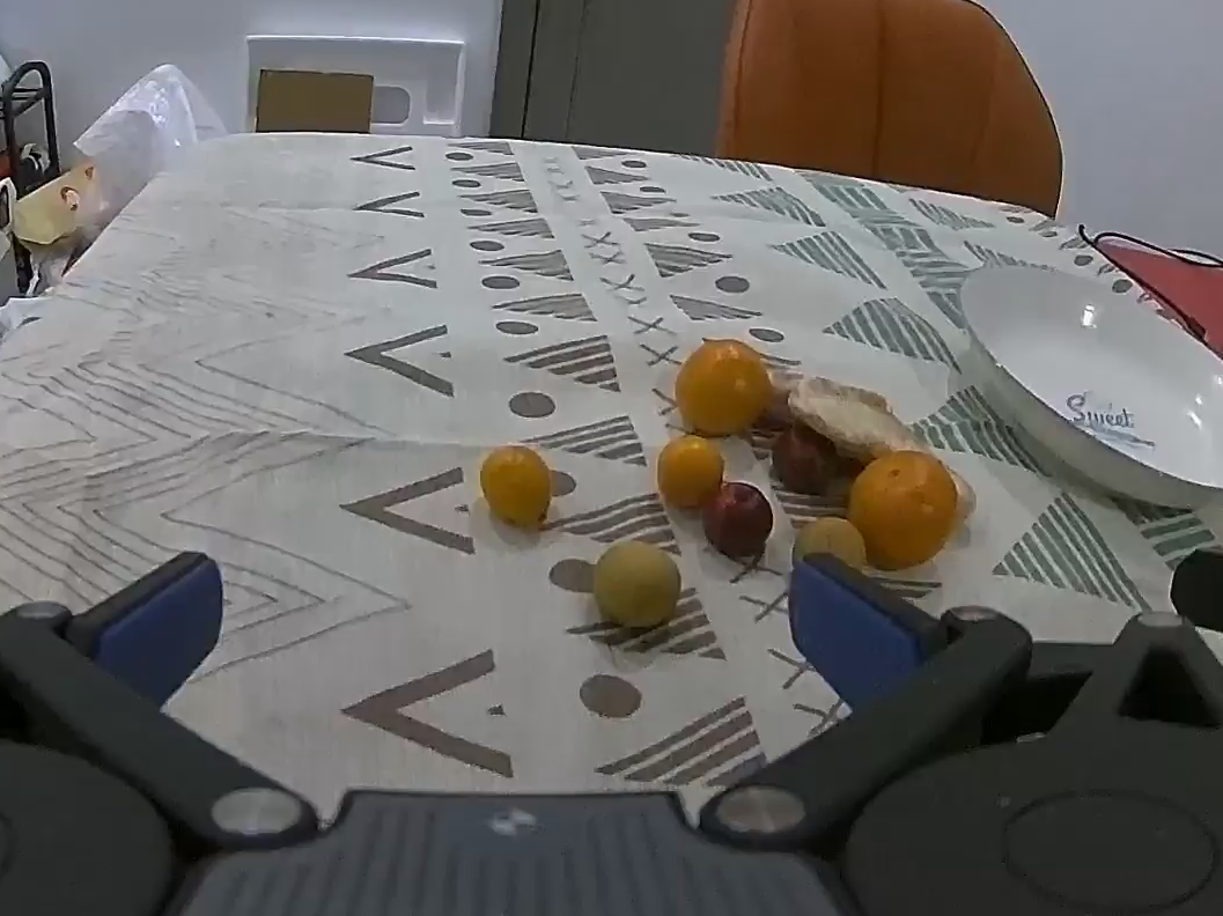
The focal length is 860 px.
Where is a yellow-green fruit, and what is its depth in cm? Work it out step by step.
Pixel: (638, 577)
Endpoints: (592, 584), (679, 584)
Size in pixels = 679 − 592 = 87 px
Real size ≈ 2.7 cm
Depth = focal length × real size ÷ size in pixels = 860 × 2.7 ÷ 87 = 26.7 cm
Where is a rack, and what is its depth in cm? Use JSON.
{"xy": [21, 93], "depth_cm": 159.0}
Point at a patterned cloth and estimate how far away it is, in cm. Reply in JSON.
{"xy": [278, 374], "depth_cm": 34.2}
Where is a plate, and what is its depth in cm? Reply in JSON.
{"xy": [1113, 390], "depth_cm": 40.6}
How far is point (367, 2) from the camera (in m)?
1.680
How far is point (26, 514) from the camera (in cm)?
26.0
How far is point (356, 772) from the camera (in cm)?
19.9
